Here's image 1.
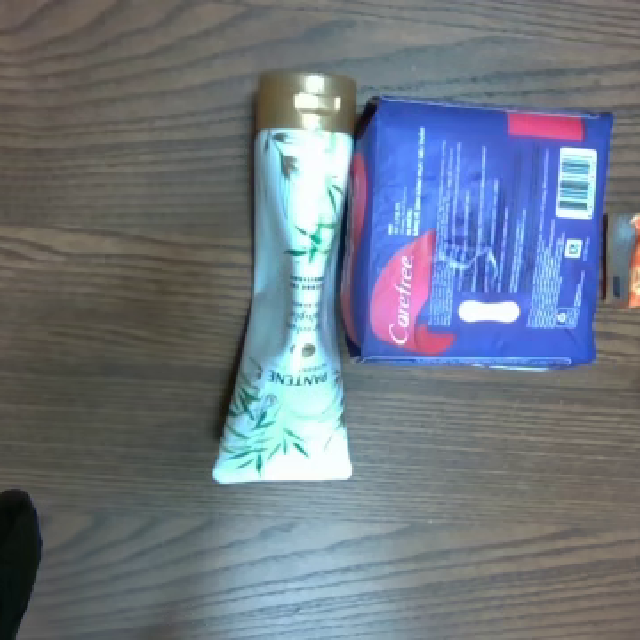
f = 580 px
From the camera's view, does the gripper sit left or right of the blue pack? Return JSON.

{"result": "left"}

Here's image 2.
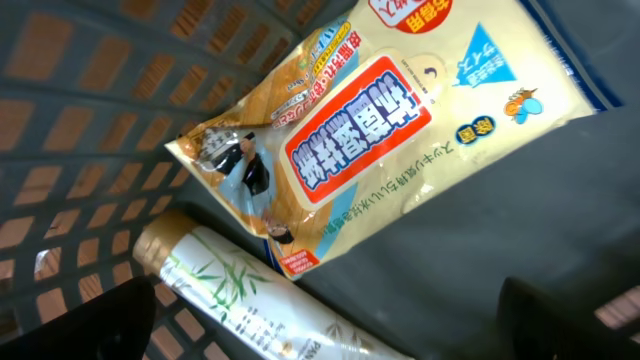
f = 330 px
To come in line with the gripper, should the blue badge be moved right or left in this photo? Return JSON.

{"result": "left"}

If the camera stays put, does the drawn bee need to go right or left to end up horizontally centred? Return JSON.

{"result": "left"}

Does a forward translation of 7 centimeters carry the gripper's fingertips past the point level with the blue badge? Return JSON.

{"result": false}

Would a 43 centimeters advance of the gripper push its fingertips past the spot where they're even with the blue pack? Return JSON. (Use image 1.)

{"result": true}

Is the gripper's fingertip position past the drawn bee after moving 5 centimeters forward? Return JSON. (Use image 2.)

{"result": false}

